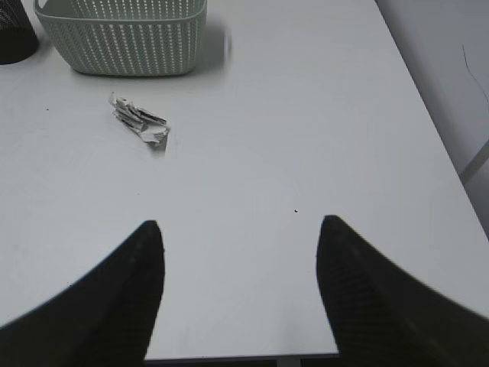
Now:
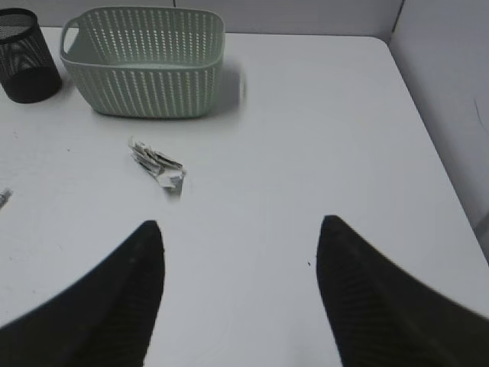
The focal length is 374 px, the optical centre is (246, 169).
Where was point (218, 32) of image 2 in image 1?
out of view
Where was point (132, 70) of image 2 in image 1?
[111, 23]
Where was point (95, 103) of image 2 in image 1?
[73, 61]
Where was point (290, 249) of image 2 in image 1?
[278, 200]
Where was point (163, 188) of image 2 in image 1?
[147, 143]
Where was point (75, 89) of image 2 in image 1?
[53, 49]
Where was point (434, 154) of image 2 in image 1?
[422, 106]
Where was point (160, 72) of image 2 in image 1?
[141, 24]
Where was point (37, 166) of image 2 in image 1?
[15, 126]
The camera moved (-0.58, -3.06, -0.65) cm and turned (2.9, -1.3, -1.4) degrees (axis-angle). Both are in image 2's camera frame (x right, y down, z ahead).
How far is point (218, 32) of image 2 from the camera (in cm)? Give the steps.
Match in image 1: out of view, so can't triangulate
Estimated depth: about 52.7 cm
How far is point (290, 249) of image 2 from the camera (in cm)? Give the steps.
Match in image 1: (278, 200)
Lens distortion: small
Corrected for the turn = (278, 200) rotated by (-2.9, 1.3, 1.4) degrees = (286, 220)
Disparity in y = 220 - 249 = -29 px
Pixels from centre = 220 - 169 = 51 px
Depth = (focal length * move down - pixels from centre * move ahead) / disparity = (374 * (-3.06) - 51 * (-0.65)) / (-29) = (-1144.44 - (-33.15)) / (-29) = -1111.29 / (-29) = 38.3 cm
